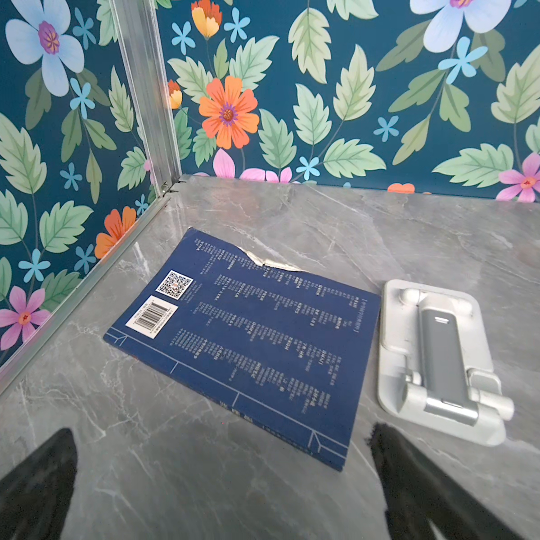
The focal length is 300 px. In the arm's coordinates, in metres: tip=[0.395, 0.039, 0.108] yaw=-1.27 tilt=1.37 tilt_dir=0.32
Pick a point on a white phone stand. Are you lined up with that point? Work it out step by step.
White phone stand: at (436, 360)
Where the gripper would land if lowered vertically: (238, 539)
Offset right in the image ≈ 0.125 m
Offset up in the image ≈ 0.071 m
Image right, in the arm's axes = (cos(yaw), sin(yaw)) = (cos(-1.27), sin(-1.27)) = (0.296, -0.955)
Image up, in the arm's axes = (-sin(yaw), cos(yaw)) = (0.955, 0.296)
Move = offset right · image right + offset up · image up = 0.125 · (0.296, -0.955) + 0.071 · (0.955, 0.296) = (0.105, -0.098) m
New position = tip + move = (0.395, 0.039) + (0.105, -0.098) = (0.500, -0.059) m
Length of the move = √(0.105² + (-0.098)²) = 0.144 m
Lined up (within 0.02 m)? 0.144 ≥ 0.02, so no
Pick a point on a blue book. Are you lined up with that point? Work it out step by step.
Blue book: at (249, 336)
Where the gripper would land if lowered vertically: (238, 539)
Offset right in the image ≈ 0.012 m
Offset up in the image ≈ 0.108 m
Image right, in the arm's axes = (cos(yaw), sin(yaw)) = (cos(-1.27), sin(-1.27)) = (0.296, -0.955)
Image up, in the arm's axes = (-sin(yaw), cos(yaw)) = (0.955, 0.296)
Move = offset right · image right + offset up · image up = 0.012 · (0.296, -0.955) + 0.108 · (0.955, 0.296) = (0.107, 0.021) m
New position = tip + move = (0.395, 0.039) + (0.107, 0.021) = (0.502, 0.060) m
Length of the move = √(0.107² + 0.021²) = 0.109 m
Lined up (within 0.02 m)? 0.109 ≥ 0.02, so no
